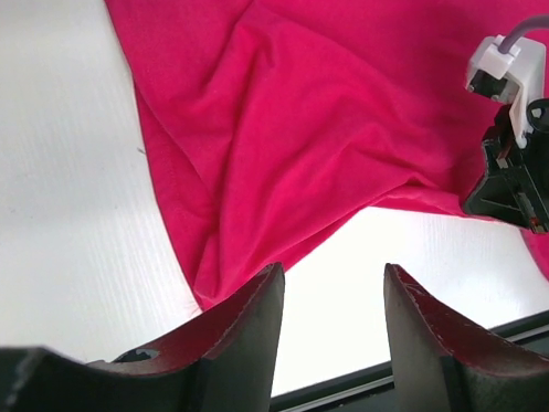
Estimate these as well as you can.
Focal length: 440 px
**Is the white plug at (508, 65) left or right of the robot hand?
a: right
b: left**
a: right

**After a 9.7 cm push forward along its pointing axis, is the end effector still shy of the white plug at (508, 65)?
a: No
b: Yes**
b: Yes

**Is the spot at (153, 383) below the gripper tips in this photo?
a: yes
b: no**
a: yes

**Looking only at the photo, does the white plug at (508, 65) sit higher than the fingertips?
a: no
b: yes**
b: yes

